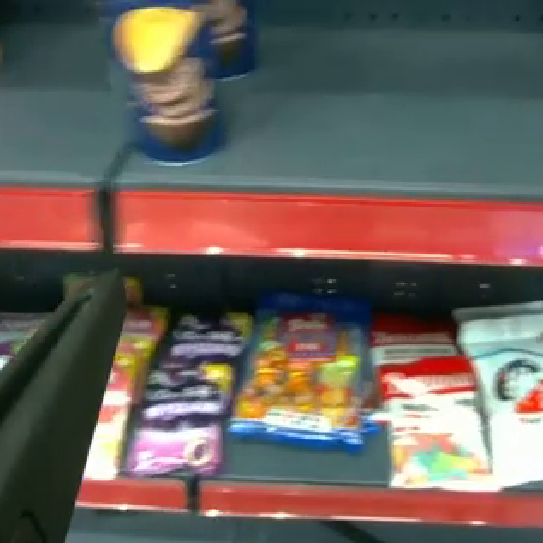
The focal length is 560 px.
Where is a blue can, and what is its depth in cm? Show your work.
Pixel: (161, 41)
Opposite edges: (125, 86), (214, 67)
Size in pixels = √((214 - 125)² + (86 - 67)²) = 91 px
Actual size ≈ 5.7 cm
Depth = focal length · actual size / size in pixels = 560 · 5.7 / 91 = 35.1 cm
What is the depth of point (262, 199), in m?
0.35
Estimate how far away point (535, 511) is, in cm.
66.0
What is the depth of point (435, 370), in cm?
70.6
